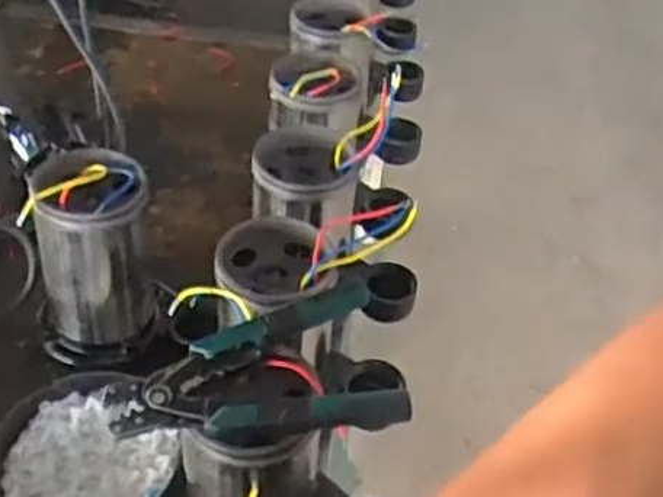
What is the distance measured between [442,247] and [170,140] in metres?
1.168

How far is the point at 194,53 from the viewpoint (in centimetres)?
117.2

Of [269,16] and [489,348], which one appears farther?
[489,348]

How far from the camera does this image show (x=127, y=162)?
27.09 inches

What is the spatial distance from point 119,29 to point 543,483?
3.396ft

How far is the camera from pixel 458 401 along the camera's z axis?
2.055 meters

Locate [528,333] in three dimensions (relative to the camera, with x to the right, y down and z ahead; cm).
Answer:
(51.3, 22.1, 216.5)

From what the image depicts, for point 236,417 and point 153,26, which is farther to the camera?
point 153,26

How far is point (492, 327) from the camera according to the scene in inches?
83.79

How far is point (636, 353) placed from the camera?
1.330 feet

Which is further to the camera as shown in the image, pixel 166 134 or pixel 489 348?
pixel 489 348

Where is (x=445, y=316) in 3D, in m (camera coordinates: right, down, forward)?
(0.282, 0.167, 2.059)

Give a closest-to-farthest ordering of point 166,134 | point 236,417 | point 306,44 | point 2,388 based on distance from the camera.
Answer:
point 236,417
point 2,388
point 306,44
point 166,134

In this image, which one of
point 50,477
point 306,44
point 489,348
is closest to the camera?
point 50,477

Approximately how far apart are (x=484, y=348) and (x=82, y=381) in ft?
5.034

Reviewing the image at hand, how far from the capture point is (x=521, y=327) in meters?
2.163

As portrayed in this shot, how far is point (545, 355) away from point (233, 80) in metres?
1.368

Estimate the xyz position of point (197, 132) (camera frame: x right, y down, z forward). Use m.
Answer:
(-0.162, -0.139, 1.008)

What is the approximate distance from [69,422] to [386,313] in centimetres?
29.7

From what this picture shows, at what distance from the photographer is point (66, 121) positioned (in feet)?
2.881

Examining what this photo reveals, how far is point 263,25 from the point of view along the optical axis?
48.45 inches

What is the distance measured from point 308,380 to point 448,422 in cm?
157.2

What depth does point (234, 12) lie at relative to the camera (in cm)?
123.9
